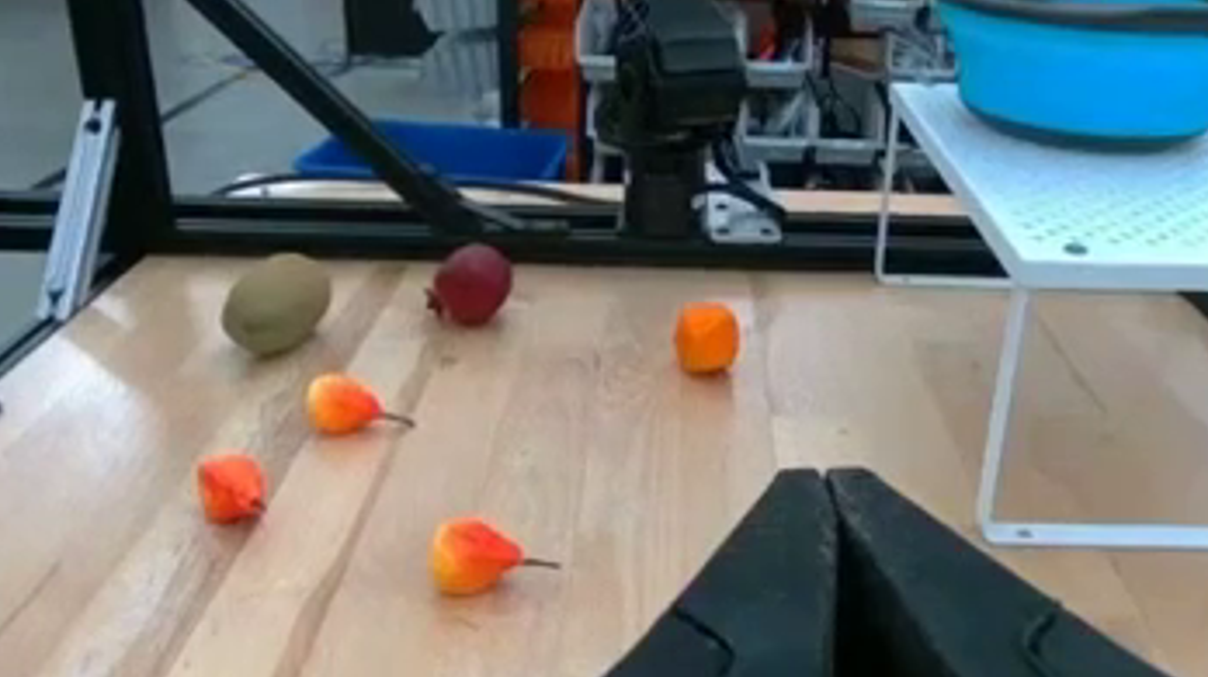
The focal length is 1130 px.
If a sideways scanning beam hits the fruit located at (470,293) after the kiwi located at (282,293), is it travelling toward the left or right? right
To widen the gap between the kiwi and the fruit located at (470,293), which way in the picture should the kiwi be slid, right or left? left
